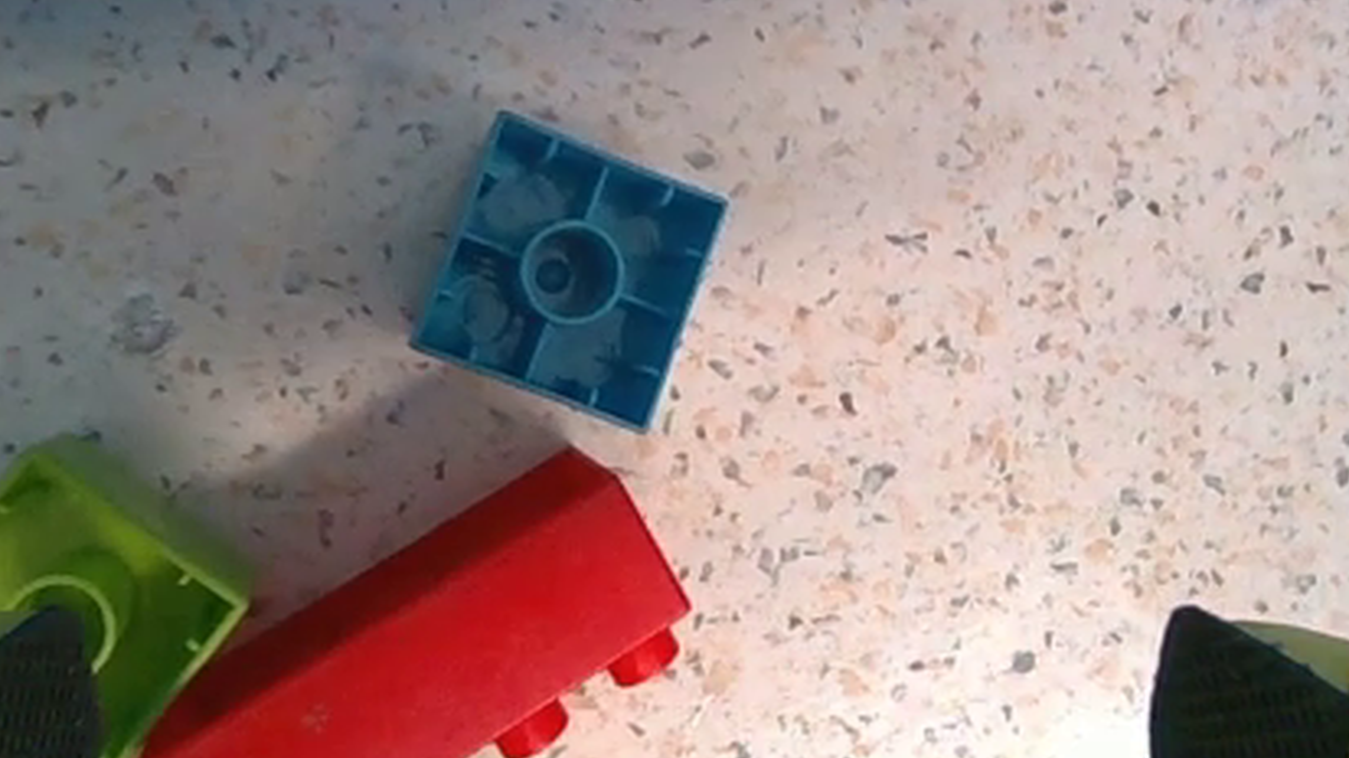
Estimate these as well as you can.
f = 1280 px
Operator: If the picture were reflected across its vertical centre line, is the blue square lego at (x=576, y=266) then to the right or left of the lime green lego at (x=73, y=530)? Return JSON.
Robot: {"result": "left"}
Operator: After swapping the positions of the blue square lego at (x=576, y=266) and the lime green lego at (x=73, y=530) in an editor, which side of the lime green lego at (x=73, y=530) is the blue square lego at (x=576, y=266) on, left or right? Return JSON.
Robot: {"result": "left"}
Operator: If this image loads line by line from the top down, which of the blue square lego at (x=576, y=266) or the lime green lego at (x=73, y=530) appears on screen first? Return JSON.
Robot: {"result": "the blue square lego"}
